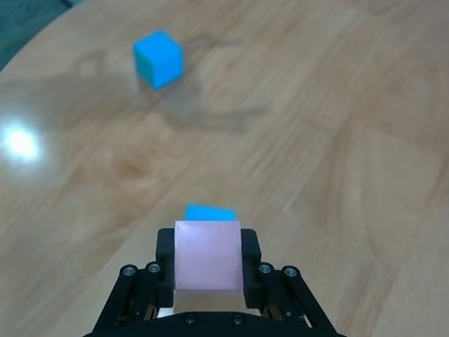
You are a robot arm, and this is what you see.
teleop here, will the blue block at 157,53 fit between the pads at 60 millimeters open?
yes
Please identify which of the blue block at 157,53 and the pale pink block at 207,245 is nearest the camera.
the pale pink block
How wide should I open the fingers to get around the pale pink block at 207,245 in millimetres?
approx. 27 millimeters
